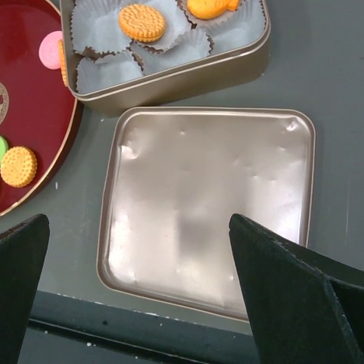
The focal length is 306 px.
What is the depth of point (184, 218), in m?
0.29
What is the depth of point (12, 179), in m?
0.35
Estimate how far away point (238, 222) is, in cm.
13.8
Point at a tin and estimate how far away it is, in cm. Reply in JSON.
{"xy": [169, 78], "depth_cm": 26.8}
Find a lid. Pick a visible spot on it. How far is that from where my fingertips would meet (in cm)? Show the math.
Where the fingertips would meet: at (138, 221), depth ≈ 14.9 cm
Lid: at (208, 193), depth ≈ 28.9 cm
Ahead = object depth - fingertip depth = 28.9 - 14.9 = 14.0 cm
Right of the fingertips ≈ 6.3 cm
Down from the fingertips ≈ -0.8 cm
Total distance = sqrt(ahead^2 + right^2 + down^2) = sqrt(14.0^2 + 6.3^2 + (-0.8)^2) = 15.4 cm
